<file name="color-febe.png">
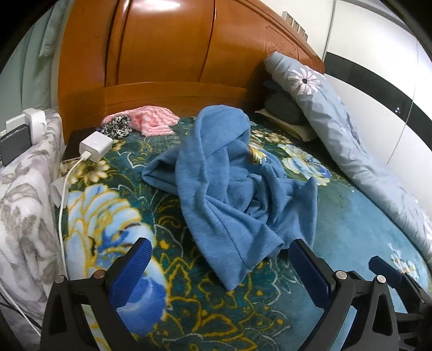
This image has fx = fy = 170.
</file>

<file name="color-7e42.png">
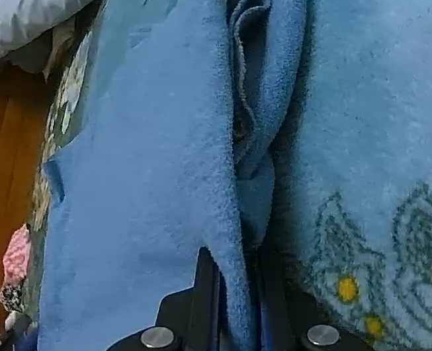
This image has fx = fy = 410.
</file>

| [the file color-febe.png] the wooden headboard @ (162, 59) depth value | 12.7 in |
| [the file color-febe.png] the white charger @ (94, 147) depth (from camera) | 8.6 in |
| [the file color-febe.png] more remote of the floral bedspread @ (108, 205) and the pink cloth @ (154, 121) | the pink cloth |
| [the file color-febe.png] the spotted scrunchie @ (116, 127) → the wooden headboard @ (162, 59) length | 9.0 in |
